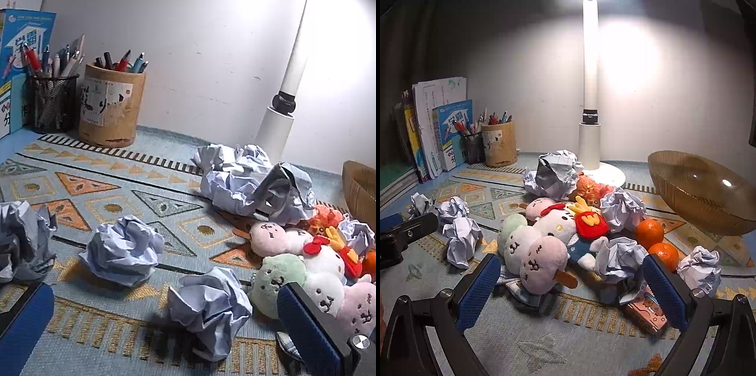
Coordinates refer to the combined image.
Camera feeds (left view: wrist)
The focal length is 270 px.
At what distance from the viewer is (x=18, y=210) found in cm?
14.5

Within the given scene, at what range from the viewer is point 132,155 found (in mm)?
393

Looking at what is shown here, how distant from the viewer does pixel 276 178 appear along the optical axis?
10.23 inches

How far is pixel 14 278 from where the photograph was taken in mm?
163

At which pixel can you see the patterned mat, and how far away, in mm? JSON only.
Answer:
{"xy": [123, 373], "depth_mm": 131}

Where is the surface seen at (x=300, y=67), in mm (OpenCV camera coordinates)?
(167, -177, 340)

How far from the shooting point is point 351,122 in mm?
438

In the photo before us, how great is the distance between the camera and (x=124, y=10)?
37.4cm

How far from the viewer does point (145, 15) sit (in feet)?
1.244

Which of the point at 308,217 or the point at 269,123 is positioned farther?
the point at 269,123

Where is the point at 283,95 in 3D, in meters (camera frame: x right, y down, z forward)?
(0.145, -0.138, 0.365)

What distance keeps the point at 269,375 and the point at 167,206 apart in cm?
20.6

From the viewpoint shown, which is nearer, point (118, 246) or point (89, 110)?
point (118, 246)

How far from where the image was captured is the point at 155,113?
0.461 metres

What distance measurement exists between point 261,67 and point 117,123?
0.256 m

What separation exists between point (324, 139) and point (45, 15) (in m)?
0.547

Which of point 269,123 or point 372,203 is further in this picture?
point 269,123

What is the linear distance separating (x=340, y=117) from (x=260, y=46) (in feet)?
0.648
